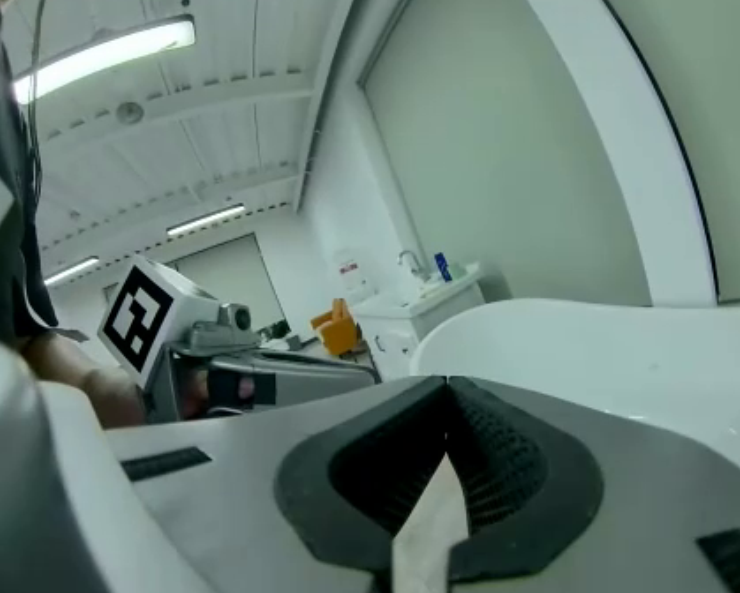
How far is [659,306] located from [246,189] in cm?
445.6

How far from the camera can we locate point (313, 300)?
18.839 ft

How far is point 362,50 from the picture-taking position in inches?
58.39

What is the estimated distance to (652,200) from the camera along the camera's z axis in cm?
46.0

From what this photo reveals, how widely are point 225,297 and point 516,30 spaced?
6122 mm

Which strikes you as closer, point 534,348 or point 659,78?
point 659,78

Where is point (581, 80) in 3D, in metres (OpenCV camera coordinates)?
(0.613, -0.657, 0.476)

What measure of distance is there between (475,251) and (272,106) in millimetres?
2467

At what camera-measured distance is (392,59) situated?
1.40 meters

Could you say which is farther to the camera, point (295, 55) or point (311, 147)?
point (311, 147)

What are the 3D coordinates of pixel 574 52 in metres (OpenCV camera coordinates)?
(0.584, -0.746, 0.443)

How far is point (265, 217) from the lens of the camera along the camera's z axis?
5508 millimetres

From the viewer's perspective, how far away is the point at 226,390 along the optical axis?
0.17 meters

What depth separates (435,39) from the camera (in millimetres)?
1025

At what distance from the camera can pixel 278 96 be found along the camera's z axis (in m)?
1.93

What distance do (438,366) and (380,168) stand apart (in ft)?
5.23

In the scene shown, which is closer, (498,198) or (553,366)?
(553,366)

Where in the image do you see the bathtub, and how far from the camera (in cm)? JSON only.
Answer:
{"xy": [656, 360], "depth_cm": 53.7}
